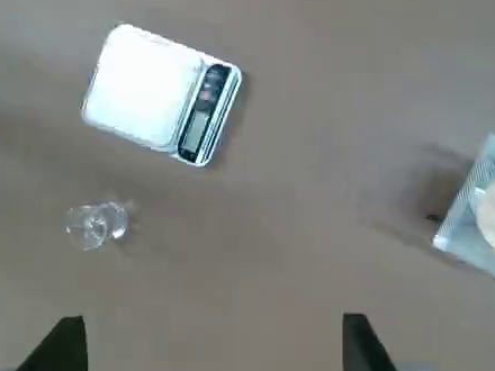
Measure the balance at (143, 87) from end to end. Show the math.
True size: about 19.9 cm
Edges: (95, 69), (225, 120)
Size in the image = sqrt((225 - 95)^2 + (120 - 69)^2) = 140 px
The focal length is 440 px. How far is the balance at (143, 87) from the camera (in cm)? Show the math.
Distance from the camera = focal length * true size / size in the image = 440 * 19.9 / 140 = 62.5 cm
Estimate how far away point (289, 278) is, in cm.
59.5
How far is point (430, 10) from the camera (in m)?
0.563
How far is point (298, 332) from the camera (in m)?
0.591
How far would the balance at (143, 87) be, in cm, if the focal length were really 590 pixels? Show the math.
Distance from the camera = focal length * true size / size in the image = 590 * 19.9 / 140 = 83.9 cm
